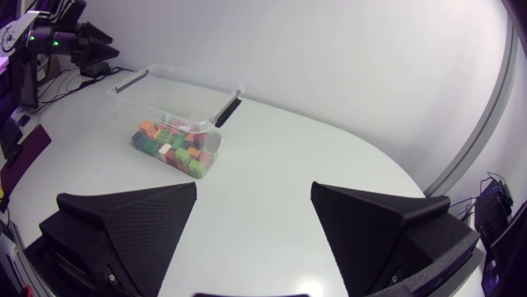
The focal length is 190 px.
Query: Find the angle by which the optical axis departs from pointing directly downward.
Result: 47 degrees
